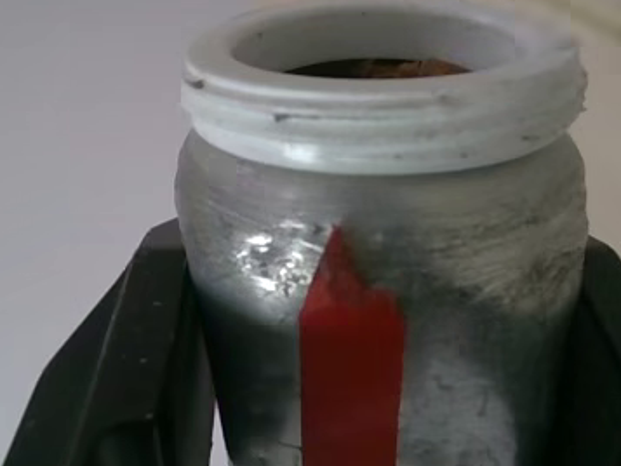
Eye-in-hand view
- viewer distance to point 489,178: 0.060 metres
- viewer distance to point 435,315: 0.063 metres
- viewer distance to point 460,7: 0.076 metres
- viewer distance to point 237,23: 0.076 metres
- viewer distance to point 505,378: 0.068 metres
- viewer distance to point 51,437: 0.061 metres
